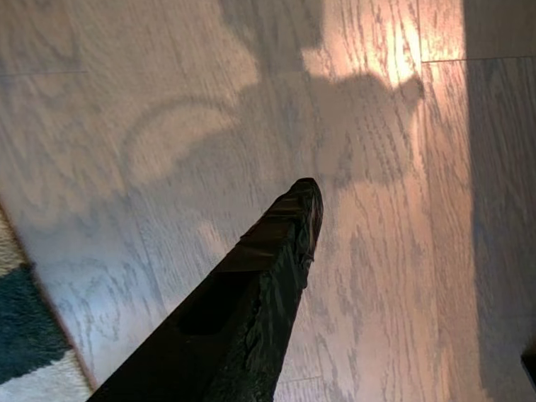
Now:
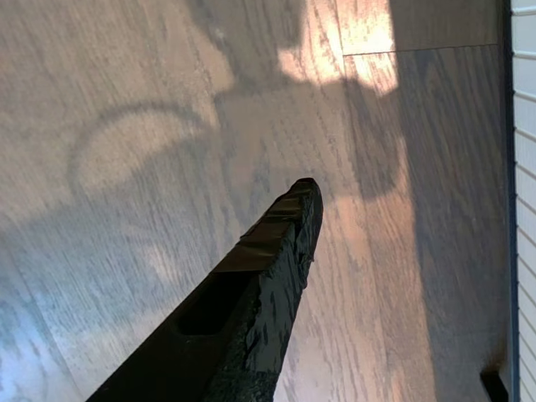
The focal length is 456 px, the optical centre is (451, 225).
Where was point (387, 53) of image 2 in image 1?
[459, 61]
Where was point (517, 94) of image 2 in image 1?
out of view
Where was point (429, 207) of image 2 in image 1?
[486, 198]
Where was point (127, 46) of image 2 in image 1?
[245, 50]
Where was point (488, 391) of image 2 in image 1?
[528, 372]
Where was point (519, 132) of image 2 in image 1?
out of view
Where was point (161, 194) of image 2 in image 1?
[260, 177]
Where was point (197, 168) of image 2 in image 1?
[291, 155]
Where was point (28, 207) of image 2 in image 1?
[154, 183]
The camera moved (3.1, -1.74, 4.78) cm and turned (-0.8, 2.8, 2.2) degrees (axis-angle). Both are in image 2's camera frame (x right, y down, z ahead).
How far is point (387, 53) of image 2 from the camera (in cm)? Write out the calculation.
Match in image 1: (459, 61)
Lens distortion: small
Without the rotation = (459, 61) rotated by (0.8, -2.8, -2.2) degrees = (430, 54)
Parallax in x = 430 − 387 = 43 px
Pixels from centre = 430 − 451 = -21 px
Depth = (focal length × move right − pixels from centre × move ahead) ÷ parallax = (456 × 3.1 − (-21) × 4.78) ÷ 43 = (1413.6 − (-100.38)) ÷ 43 = 1513.98 ÷ 43 = 35.2 cm
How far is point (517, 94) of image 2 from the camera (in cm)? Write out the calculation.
Match in image 1: out of view, so can't triangulate
Depth by eye ≈ 25.5 cm
